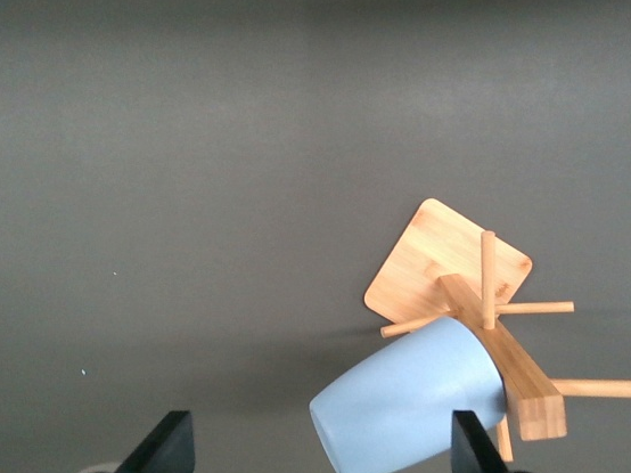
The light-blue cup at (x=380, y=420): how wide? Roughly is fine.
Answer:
0.07 meters
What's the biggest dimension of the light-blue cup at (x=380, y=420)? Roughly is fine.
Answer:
Looks like 0.11 meters.
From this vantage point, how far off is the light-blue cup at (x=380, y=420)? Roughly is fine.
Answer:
0.26 meters or so.
